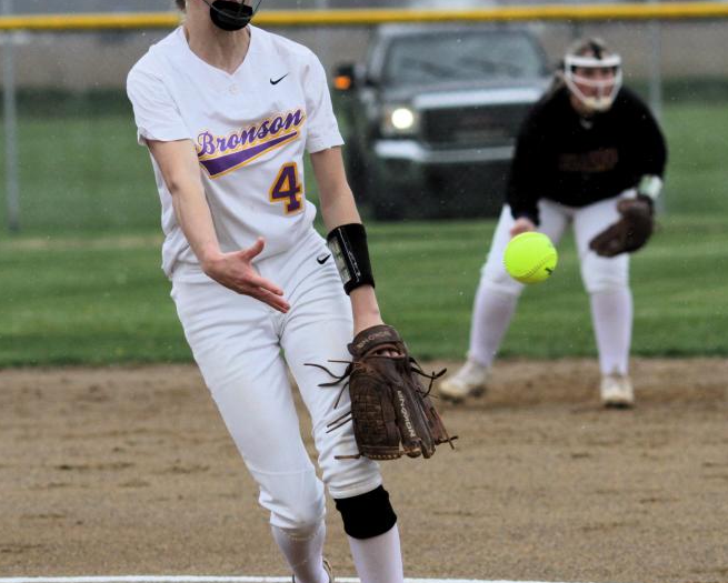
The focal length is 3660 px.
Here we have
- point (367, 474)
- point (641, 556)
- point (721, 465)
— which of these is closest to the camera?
point (367, 474)

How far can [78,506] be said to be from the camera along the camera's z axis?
45.1 feet

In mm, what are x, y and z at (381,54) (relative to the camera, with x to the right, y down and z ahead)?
(171, -2273, 35108)

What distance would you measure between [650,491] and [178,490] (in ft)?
6.17

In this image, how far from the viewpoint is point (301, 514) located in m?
8.74

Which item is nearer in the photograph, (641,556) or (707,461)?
(641,556)

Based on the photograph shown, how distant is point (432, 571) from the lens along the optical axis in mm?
11462

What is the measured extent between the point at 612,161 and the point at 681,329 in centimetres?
495

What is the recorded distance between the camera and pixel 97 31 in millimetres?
33124

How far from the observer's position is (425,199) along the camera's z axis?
108ft

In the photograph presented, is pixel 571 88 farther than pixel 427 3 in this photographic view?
No

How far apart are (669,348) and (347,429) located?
13.0 metres

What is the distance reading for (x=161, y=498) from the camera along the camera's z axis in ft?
46.0

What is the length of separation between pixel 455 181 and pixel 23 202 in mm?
8215

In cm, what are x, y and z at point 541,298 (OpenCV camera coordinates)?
(127, 5, 2615)

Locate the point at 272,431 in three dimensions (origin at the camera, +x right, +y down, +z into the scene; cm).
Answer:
(-22, 33, 866)

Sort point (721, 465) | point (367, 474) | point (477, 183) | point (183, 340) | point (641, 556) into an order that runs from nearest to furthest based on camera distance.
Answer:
1. point (367, 474)
2. point (641, 556)
3. point (721, 465)
4. point (183, 340)
5. point (477, 183)

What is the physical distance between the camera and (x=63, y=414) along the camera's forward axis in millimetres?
18084

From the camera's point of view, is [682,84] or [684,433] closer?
[684,433]

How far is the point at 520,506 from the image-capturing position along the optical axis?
44.1 feet

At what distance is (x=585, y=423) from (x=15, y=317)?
28.0 ft

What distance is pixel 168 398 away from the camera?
19.1 metres

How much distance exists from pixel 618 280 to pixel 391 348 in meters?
9.33
